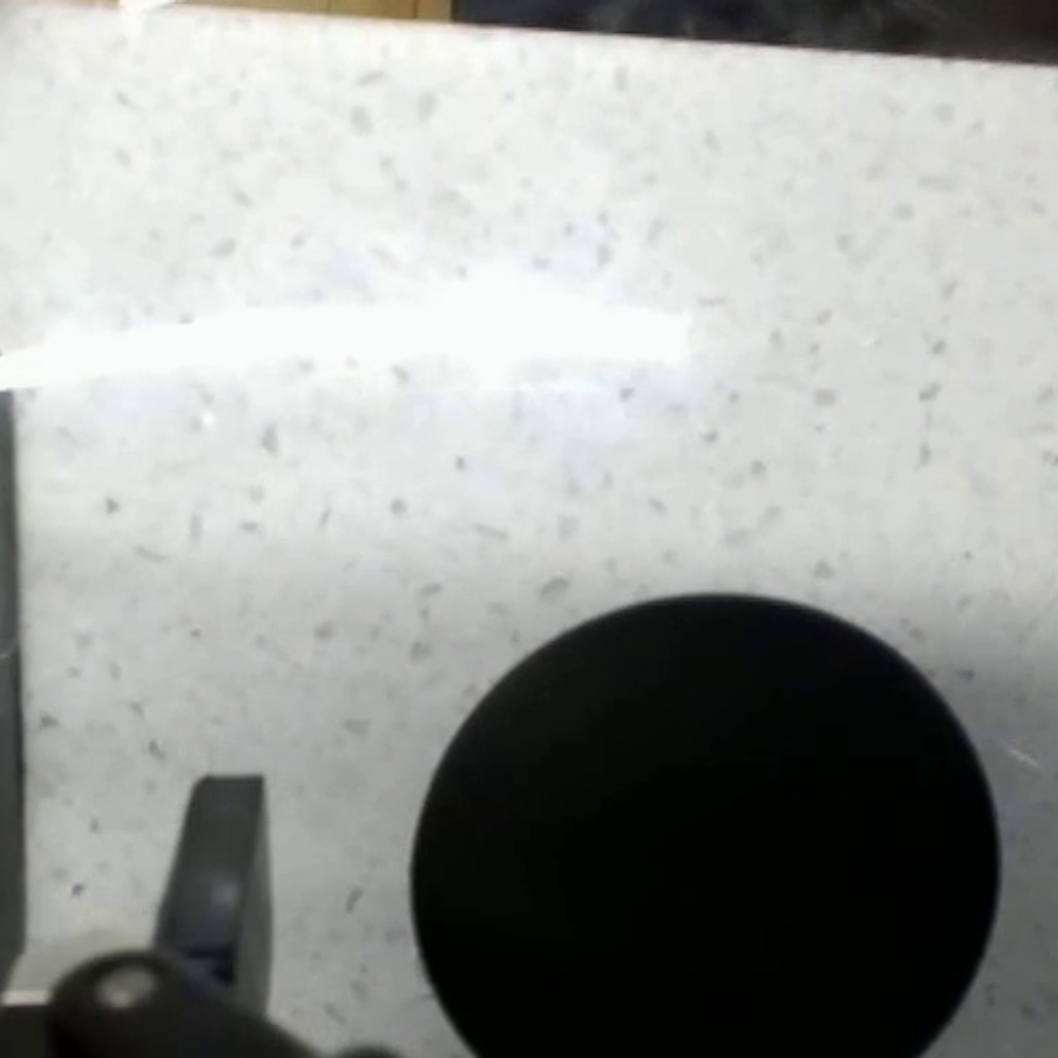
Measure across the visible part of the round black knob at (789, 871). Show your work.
Actual size ~ 5.7 cm
Endpoints: (411, 871), (1000, 871)
Apparent size = 1000 - 411 = 589 px
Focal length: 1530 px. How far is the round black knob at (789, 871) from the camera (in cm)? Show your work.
Distance from the camera = focal length * actual size / apparent size = 1530 * 5.7 / 589 = 14.8 cm
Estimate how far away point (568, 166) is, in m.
0.202
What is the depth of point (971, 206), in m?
0.201
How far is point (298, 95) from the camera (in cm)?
20.2
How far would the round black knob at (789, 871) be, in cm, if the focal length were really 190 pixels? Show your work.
Distance from the camera = focal length * actual size / apparent size = 190 * 5.7 / 589 = 1.8 cm
